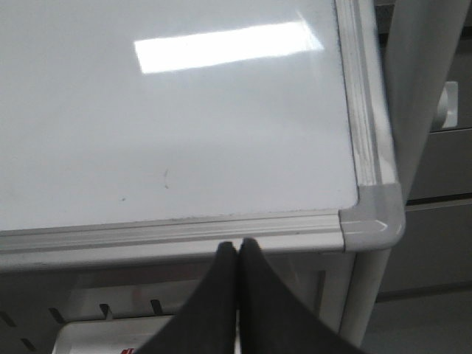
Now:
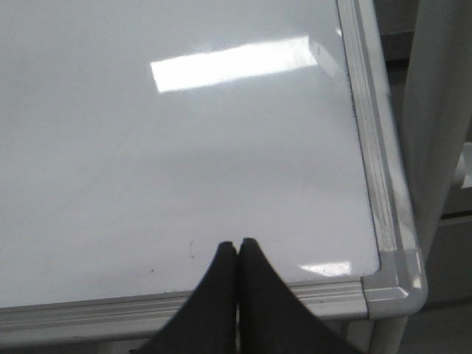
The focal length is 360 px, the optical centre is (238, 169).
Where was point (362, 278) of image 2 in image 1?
[339, 211]
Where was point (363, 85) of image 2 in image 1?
[349, 21]
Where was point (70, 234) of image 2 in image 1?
[36, 160]
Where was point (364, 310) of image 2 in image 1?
[341, 242]
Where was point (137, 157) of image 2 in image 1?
[111, 84]
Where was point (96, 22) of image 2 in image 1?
out of view
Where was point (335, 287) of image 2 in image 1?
[312, 219]
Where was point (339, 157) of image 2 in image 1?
[322, 92]
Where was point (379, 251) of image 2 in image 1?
[358, 185]
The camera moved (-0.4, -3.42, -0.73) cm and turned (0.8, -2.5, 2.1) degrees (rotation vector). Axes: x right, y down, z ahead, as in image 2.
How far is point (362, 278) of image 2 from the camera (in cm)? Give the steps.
Same point in image 1: (339, 211)
Lens distortion: small
With the camera's turn undone = (339, 211) rotated by (-0.8, 2.5, -2.1) degrees = (358, 213)
Shift in y = 213 - 278 = -65 px
Pixels from centre = 213 - 169 = 44 px
Depth = (focal length * move down - pixels from centre * move ahead) / shift = (360 * (-3.42) - 44 * (-0.73)) / (-65) = (-1231.2 - (-32.12)) / (-65) = -1199.08 / (-65) = 18.4 cm
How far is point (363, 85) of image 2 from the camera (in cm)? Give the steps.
Same point in image 1: (349, 21)
Lens distortion: small
With the camera's turn undone = (349, 21) rotated by (-0.8, 2.5, -2.1) degrees = (360, 21)
Shift in y = 21 - 85 = -64 px
Pixels from centre = 21 - 169 = -148 px
Depth = (focal length * move down - pixels from centre * move ahead) / shift = (360 * (-3.42) - (-148) * (-0.73)) / (-64) = (-1231.2 - 108.04) / (-64) = -1339.24 / (-64) = 20.9 cm
